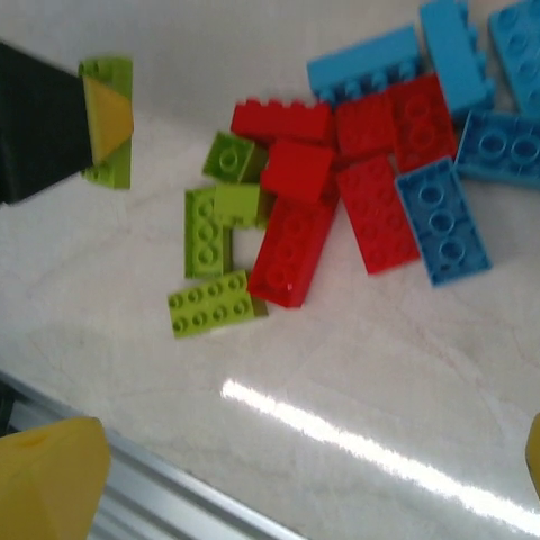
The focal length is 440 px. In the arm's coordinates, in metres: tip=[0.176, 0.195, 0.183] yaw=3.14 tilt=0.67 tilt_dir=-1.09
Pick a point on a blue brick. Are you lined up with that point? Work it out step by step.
Blue brick: pixel (442, 224)
Spot straight below the gripper: (421, 365)
Gap right in the picture ≈ 0.018 m
Gap up in the picture ≈ 0.077 m
Picture right, in the arm's axes = (cos(yaw), sin(yaw)) = (cos(3.14), sin(3.14)) = (-1.000, 0.002)
Picture up, in the arm's axes = (-sin(yaw), cos(yaw)) = (-0.002, -1.000)
Move = gap right × picture right + gap up × picture up = 0.018 × (-1.000, 0.002) + 0.077 × (-0.002, -1.000) = (-0.018, -0.077) m
Target = tip + move = (0.176, 0.195) + (-0.018, -0.077) = (0.158, 0.118) m
Distance to move = √((-0.018)² + (-0.077)²) = 0.079 m
Lined up (within 0.02 m)? 0.079 ≥ 0.02, so no
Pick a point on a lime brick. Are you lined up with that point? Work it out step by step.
Lime brick: pixel (222, 303)
Spot straight below the gripper: (421, 365)
Gap right in the picture ≈ -0.121 m
Gap up in the picture ≈ 0.040 m
Picture right, in the arm's axes = (cos(yaw), sin(yaw)) = (cos(3.14), sin(3.14)) = (-1.000, 0.002)
Picture up, in the arm's axes = (-sin(yaw), cos(yaw)) = (-0.002, -1.000)
Move = gap right × picture right + gap up × picture up = -0.121 × (-1.000, 0.002) + 0.040 × (-0.002, -1.000) = (0.121, -0.040) m
Target = tip + move = (0.176, 0.195) + (0.121, -0.040) = (0.297, 0.155) m
Distance to move = √(0.121² + (-0.040)²) = 0.127 m
Lined up (within 0.02 m)? 0.127 ≥ 0.02, so no
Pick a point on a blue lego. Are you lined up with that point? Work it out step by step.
Blue lego: pixel (530, 34)
Spot straight below the gripper: (421, 365)
Gap right in the picture ≈ 0.068 m
Gap up in the picture ≈ 0.172 m
Picture right, in the arm's axes = (cos(yaw), sin(yaw)) = (cos(3.14), sin(3.14)) = (-1.000, 0.002)
Picture up, in the arm's axes = (-sin(yaw), cos(yaw)) = (-0.002, -1.000)
Move = gap right × picture right + gap up × picture up = 0.068 × (-1.000, 0.002) + 0.172 × (-0.002, -1.000) = (-0.068, -0.172) m
Target = tip + move = (0.176, 0.195) + (-0.068, -0.172) = (0.108, 0.023) m
Distance to move = √((-0.068)² + (-0.172)²) = 0.185 m
Lined up (within 0.02 m)? 0.185 ≥ 0.02, so no
